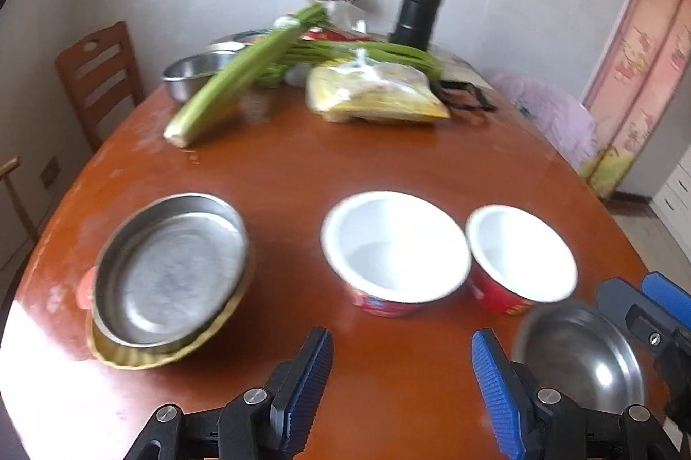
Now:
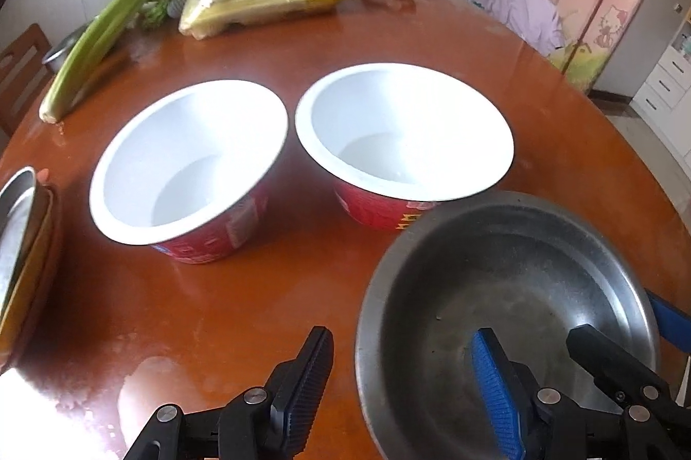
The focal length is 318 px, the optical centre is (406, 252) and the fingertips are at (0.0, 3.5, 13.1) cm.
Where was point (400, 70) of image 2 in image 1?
[511, 212]
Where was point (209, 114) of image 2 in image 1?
[393, 217]
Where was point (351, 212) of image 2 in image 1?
[482, 297]
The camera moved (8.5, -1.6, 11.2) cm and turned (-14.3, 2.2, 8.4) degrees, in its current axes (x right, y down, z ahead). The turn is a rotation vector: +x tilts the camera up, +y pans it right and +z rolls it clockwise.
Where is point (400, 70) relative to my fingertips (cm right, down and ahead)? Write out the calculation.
In image 1: (511, 212)
Lens distortion: too large to triangulate
Depth by eye ~ 16.9 cm
Right of the camera ~ -0.4 cm
Down from the camera ~ -10.9 cm
Offset = (right, down, depth) - fingertips = (-0.4, -10.9, 16.9) - (0.0, 3.5, 13.1) = (-0.4, -14.4, 3.8) cm
Between the fingers? no
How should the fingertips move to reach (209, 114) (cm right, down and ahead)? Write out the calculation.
In image 1: (393, 217)
Lens distortion: too large to triangulate
Depth by eye ~ 14.4 cm
Right of the camera ~ -11.3 cm
Down from the camera ~ -7.9 cm
Offset = (right, down, depth) - fingertips = (-11.3, -7.9, 14.4) - (0.0, 3.5, 13.1) = (-11.3, -11.4, 1.3) cm
Between the fingers? no
